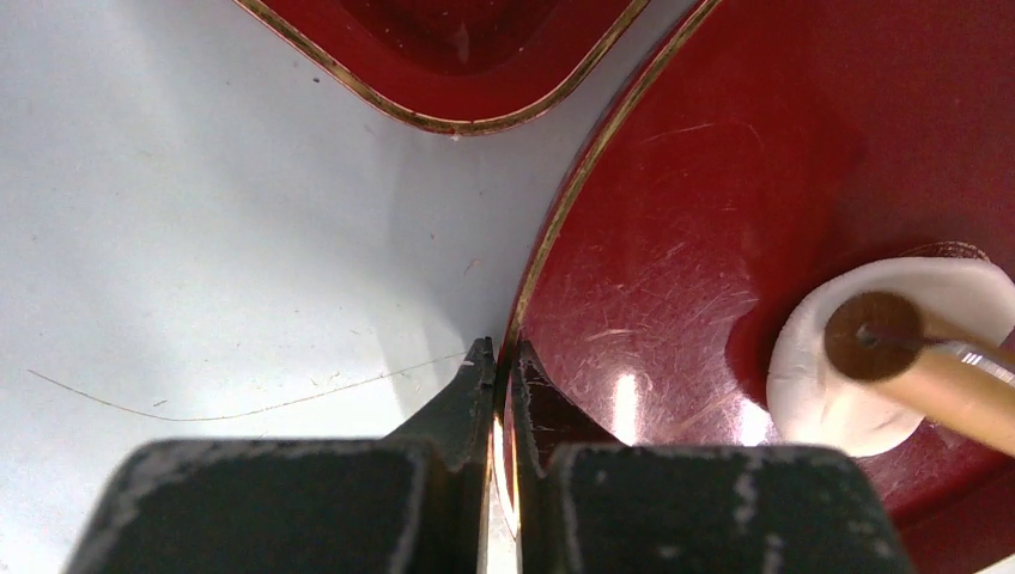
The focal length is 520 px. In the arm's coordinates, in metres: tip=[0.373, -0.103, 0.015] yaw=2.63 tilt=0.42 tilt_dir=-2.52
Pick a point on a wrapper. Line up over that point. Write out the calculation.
Wrapper: pixel (814, 382)
Spot straight below the gripper: (502, 344)
Error right in the image ≈ 0.100 m
Error up in the image ≈ -0.018 m
Image right, in the arm's axes = (cos(yaw), sin(yaw)) = (cos(2.63), sin(2.63)) = (-0.872, 0.490)
Image up, in the arm's axes = (-sin(yaw), cos(yaw)) = (-0.490, -0.872)
Move = error right · image right + error up · image up = 0.100 · (-0.872, 0.490) + (-0.018) · (-0.490, -0.872) = (-0.078, 0.065) m
Target = tip + move = (0.373, -0.103) + (-0.078, 0.065) = (0.295, -0.038) m
Length of the move = √((-0.078)² + 0.065²) = 0.102 m
Lined up already (within 0.02 m)? 0.102 ≥ 0.02, so no
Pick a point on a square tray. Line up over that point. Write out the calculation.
Square tray: pixel (455, 61)
Spot straight below the gripper: (502, 344)
Error right in the image ≈ -0.010 m
Error up in the image ≈ 0.078 m
Image right, in the arm's axes = (cos(yaw), sin(yaw)) = (cos(2.63), sin(2.63)) = (-0.872, 0.490)
Image up, in the arm's axes = (-sin(yaw), cos(yaw)) = (-0.490, -0.872)
Move = error right · image right + error up · image up = -0.010 · (-0.872, 0.490) + 0.078 · (-0.490, -0.872) = (-0.029, -0.073) m
Target = tip + move = (0.373, -0.103) + (-0.029, -0.073) = (0.344, -0.176) m
Length of the move = √((-0.029)² + (-0.073)²) = 0.079 m
Lined up already (within 0.02 m)? 0.079 ≥ 0.02, so no
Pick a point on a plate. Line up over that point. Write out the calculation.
Plate: pixel (718, 178)
Spot straight below the gripper: (502, 344)
Error right in the image ≈ 0.060 m
Error up in the image ≈ 0.047 m
Image right, in the arm's axes = (cos(yaw), sin(yaw)) = (cos(2.63), sin(2.63)) = (-0.872, 0.490)
Image up, in the arm's axes = (-sin(yaw), cos(yaw)) = (-0.490, -0.872)
Move = error right · image right + error up · image up = 0.060 · (-0.872, 0.490) + 0.047 · (-0.490, -0.872) = (-0.075, -0.012) m
Target = tip + move = (0.373, -0.103) + (-0.075, -0.012) = (0.298, -0.115) m
Length of the move = √((-0.075)² + (-0.012)²) = 0.076 m
Lined up already (within 0.02 m)? 0.076 ≥ 0.02, so no
